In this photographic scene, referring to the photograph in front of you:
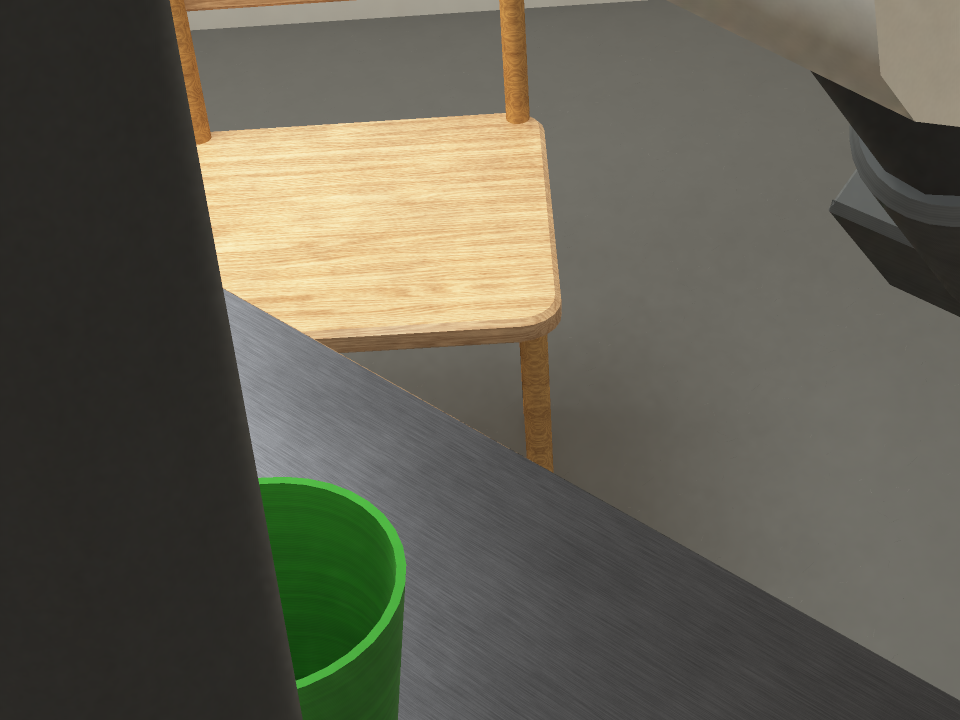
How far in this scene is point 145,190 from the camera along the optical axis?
0.541ft

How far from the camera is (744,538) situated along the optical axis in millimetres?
1880

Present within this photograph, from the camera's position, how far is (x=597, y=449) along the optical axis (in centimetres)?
202.4

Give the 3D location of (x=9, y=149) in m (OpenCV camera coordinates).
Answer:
(-0.046, -0.021, 0.149)

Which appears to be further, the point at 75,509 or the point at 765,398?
the point at 765,398

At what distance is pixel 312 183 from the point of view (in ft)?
5.64

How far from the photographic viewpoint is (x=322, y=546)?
50.1 centimetres

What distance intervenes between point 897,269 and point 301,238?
1275mm

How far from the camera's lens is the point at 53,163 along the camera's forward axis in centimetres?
15.3

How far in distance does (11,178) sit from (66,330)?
2.0cm

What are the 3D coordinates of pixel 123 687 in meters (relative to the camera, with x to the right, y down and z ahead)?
(-0.046, 0.042, 0.196)

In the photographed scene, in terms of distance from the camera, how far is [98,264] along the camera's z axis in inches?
6.39

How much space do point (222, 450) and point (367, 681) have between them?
26.6cm

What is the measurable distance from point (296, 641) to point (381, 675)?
0.08 meters

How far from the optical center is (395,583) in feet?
1.49

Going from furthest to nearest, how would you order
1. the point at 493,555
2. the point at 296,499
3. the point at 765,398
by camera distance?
the point at 765,398
the point at 493,555
the point at 296,499

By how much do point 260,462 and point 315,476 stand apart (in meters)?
0.03

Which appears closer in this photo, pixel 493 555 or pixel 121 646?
pixel 121 646

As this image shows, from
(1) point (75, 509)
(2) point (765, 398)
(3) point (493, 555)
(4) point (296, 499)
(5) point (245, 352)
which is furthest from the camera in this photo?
(2) point (765, 398)

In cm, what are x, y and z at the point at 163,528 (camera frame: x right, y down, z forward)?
(-3.9, 2.1, 18.6)

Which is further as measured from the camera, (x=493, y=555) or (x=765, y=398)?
(x=765, y=398)

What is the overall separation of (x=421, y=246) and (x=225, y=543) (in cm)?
141.5

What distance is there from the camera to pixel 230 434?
19.4cm
